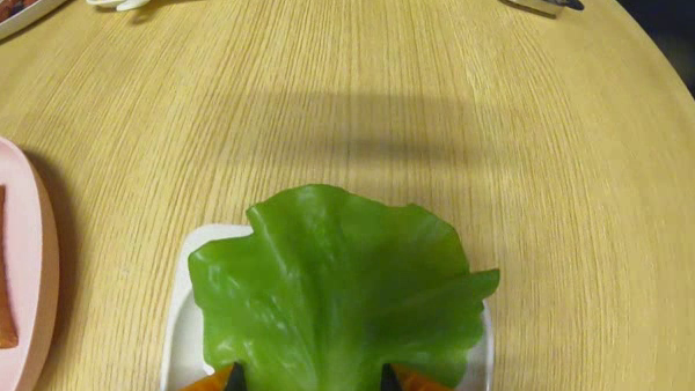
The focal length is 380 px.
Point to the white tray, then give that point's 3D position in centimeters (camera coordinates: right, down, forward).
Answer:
[183,333], at (-7.1, 6.9, 14.5)

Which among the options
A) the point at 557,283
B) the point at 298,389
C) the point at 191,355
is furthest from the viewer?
the point at 557,283

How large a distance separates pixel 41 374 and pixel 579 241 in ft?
1.022

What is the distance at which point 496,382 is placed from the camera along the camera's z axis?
0.151m

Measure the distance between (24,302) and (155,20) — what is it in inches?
10.29

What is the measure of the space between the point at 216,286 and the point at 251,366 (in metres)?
0.039

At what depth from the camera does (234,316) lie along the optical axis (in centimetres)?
13.4

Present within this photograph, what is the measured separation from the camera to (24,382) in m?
0.106

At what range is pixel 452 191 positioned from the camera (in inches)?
7.76

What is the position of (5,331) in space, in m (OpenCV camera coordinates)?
(-0.177, 0.078, 0.124)

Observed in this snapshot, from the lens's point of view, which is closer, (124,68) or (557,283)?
(557,283)

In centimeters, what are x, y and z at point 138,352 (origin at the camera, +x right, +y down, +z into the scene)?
(-9.7, 8.4, 14.4)

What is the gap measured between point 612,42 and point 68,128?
0.487 m

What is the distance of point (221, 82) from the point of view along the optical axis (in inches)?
8.74

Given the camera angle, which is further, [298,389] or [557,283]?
[557,283]

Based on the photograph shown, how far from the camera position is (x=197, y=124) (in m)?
0.206

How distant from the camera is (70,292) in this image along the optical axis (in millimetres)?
153

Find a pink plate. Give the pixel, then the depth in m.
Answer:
(28,252), 0.150 m

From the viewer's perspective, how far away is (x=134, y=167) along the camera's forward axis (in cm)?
19.0
